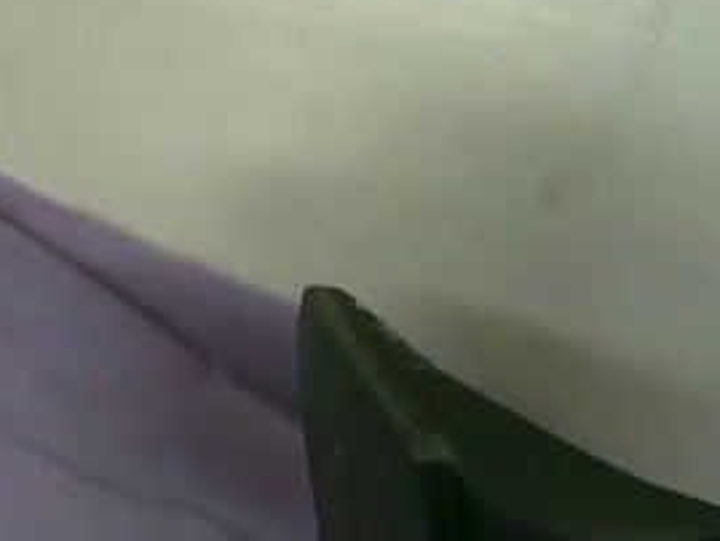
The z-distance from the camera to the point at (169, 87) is 8.4 in.
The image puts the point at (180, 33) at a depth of 8.3 in.
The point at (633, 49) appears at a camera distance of 7.8 in.
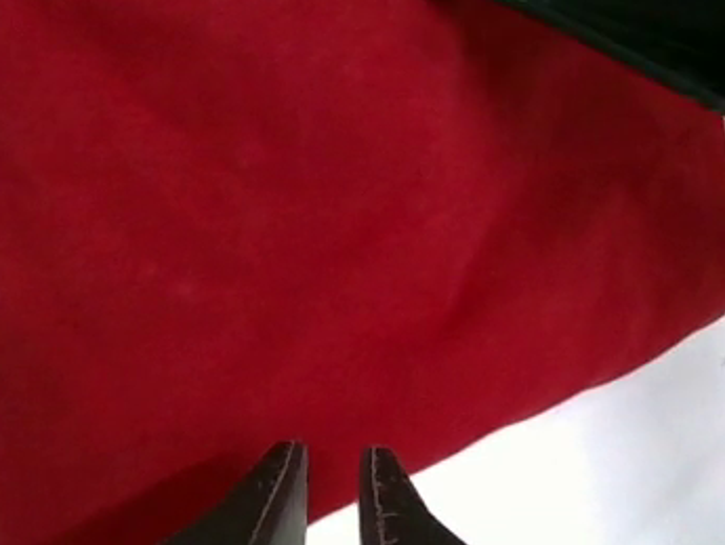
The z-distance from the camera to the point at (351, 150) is 7.5 in.
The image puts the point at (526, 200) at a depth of 9.1 in.
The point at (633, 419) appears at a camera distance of 11.4 in.
